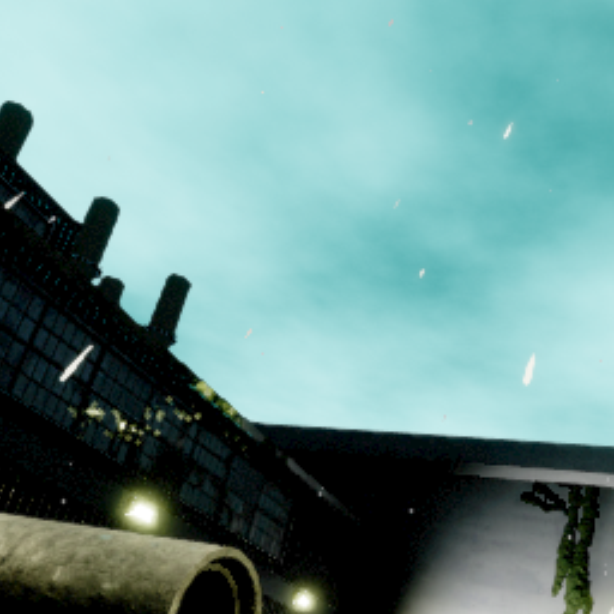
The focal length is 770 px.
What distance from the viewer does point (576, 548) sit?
18081mm

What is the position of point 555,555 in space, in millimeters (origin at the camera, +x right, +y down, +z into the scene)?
(6302, 6386, 18276)

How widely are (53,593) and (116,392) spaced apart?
23.8 feet

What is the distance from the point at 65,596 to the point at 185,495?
341 inches

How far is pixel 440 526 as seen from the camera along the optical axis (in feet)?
65.6

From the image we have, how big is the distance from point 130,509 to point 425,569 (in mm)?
10593

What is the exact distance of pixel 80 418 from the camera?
36.6ft

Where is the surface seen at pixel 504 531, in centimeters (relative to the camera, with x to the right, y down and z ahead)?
(523, 602, 1918)

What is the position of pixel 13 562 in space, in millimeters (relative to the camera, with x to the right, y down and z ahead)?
(-1897, 1708, 4976)

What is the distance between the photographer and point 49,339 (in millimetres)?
10731

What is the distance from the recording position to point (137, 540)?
490cm

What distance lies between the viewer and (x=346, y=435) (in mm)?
21710

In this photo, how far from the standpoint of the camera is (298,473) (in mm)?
16005

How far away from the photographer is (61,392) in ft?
35.6

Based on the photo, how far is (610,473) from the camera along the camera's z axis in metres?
17.9
